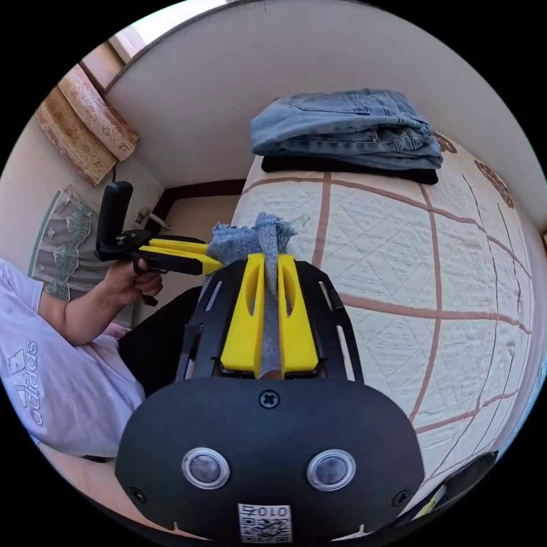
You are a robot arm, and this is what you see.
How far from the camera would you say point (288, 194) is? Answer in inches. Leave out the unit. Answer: 9.7
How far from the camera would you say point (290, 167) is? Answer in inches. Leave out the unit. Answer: 10.1
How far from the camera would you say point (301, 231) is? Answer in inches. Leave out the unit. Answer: 8.7
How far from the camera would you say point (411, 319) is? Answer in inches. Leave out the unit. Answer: 6.3
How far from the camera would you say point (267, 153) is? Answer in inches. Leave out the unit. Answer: 10.0
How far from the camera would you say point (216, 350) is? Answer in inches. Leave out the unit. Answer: 2.5
